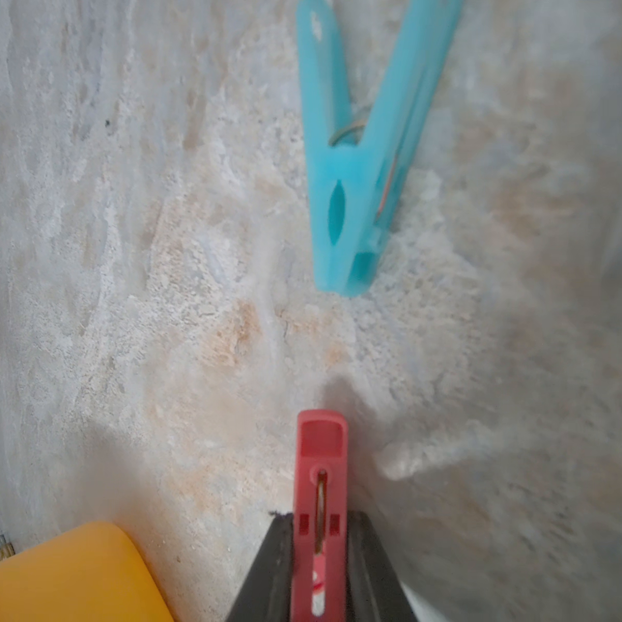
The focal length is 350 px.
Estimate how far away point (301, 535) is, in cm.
8.1
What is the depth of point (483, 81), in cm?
6.1
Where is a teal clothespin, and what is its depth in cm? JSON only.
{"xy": [357, 169], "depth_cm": 6.7}
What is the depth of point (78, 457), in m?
0.247
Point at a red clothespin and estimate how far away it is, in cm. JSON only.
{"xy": [322, 428], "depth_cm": 8.7}
